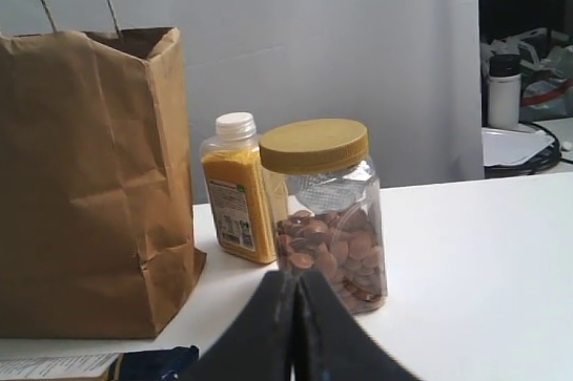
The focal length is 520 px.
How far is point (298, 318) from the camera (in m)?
0.098
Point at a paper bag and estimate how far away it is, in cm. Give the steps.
Position in the image: (74, 247)
Opposite edges: (77, 33), (77, 337)
Size in the image = 337 - 33 = 304 px
True size: about 26.6 cm
Depth = focal length * true size / size in the image = 520 * 26.6 / 304 = 45.5 cm
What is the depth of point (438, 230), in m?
0.570
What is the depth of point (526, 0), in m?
3.220
